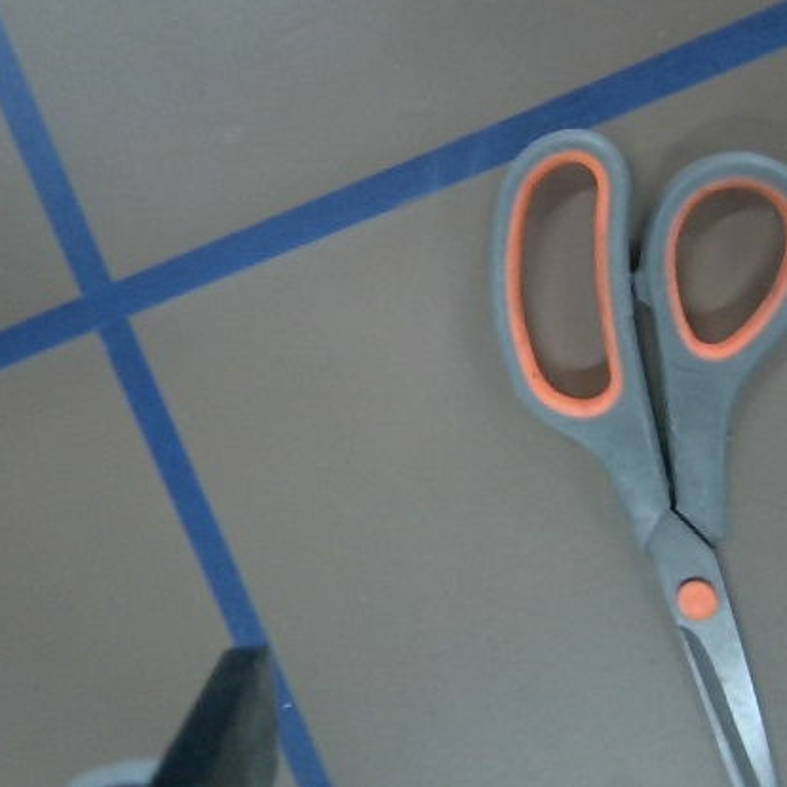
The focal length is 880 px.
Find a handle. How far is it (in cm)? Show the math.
Pixel: (609, 422)
Edges: (502, 350), (634, 334)
Span in pixels = sqrt((634 - 502)^2 + (350 - 334)^2) = 133 px
Actual span ≈ 3.3 cm
Depth = focal length * actual span / span in pixels = 880 * 3.3 / 133 = 21.8 cm
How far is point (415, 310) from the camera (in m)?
0.228
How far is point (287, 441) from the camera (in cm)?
23.9
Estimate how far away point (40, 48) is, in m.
0.231
